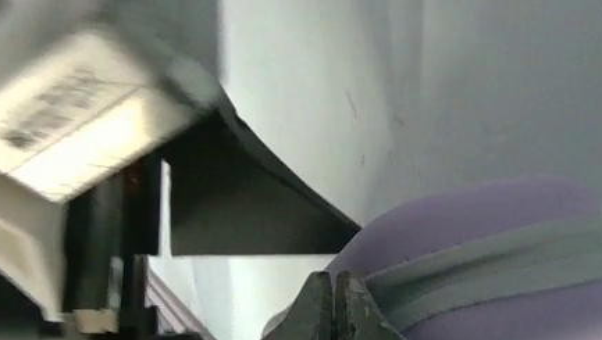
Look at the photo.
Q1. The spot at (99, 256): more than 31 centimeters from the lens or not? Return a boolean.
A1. False

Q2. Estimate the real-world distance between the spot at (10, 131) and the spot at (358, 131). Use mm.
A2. 202 millimeters.

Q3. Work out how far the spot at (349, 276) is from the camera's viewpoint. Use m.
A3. 0.134 meters.

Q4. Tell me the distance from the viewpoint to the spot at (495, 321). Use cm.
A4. 12.9 centimeters.

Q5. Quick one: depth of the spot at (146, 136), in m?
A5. 0.105 meters.

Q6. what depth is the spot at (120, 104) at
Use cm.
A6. 10.0 centimeters.

